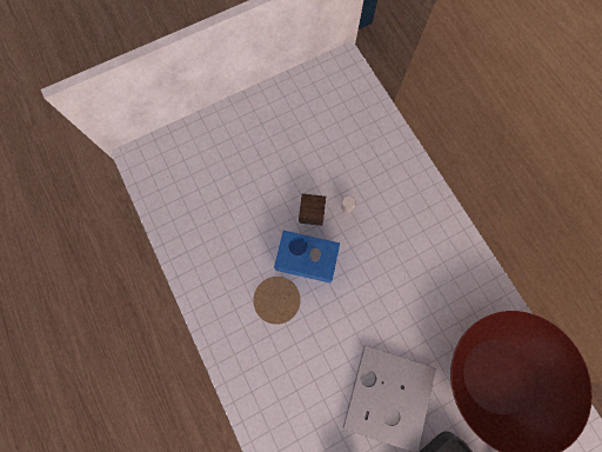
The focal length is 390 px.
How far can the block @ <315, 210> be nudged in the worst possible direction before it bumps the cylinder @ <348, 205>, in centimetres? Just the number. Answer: 3.7
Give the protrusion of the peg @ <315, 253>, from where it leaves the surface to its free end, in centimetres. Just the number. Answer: 3.4
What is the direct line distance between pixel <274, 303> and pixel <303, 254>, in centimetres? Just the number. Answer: 12.3
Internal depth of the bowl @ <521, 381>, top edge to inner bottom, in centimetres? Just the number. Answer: 8.3
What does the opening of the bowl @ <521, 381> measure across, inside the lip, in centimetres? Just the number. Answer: 24.9
